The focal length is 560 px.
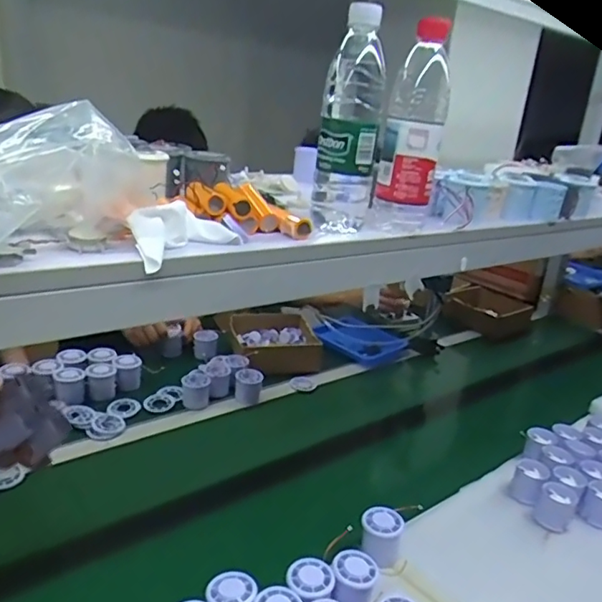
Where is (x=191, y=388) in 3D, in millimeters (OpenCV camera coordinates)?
(-213, 171, 1089)

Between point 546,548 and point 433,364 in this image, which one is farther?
point 433,364

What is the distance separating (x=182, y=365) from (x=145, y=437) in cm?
28.1

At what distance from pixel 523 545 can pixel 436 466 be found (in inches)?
28.33

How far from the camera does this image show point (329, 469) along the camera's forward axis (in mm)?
1363

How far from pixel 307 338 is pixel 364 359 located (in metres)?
0.148

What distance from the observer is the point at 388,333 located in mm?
1484

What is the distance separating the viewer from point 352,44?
1.819ft

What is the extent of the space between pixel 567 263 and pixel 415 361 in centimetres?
103.8

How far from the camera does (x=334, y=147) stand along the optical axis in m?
0.577

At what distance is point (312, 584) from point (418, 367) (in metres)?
0.880

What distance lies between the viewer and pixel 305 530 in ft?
4.459

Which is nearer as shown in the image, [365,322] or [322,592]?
[322,592]

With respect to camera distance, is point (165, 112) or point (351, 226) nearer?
point (351, 226)

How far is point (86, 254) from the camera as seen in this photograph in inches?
17.24

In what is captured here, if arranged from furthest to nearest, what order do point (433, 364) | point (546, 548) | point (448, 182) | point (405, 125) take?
point (433, 364), point (546, 548), point (448, 182), point (405, 125)

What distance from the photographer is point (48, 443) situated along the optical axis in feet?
2.373

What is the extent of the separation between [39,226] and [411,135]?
37.8cm

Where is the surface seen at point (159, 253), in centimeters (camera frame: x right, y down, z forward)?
(-11.5, -3.9, 45.2)

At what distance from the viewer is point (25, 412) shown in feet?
2.268

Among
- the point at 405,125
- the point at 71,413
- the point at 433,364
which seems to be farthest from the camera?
the point at 433,364

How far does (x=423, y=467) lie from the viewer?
155.8 cm

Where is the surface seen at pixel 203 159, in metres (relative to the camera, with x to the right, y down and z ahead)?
(-0.117, -0.170, 0.669)
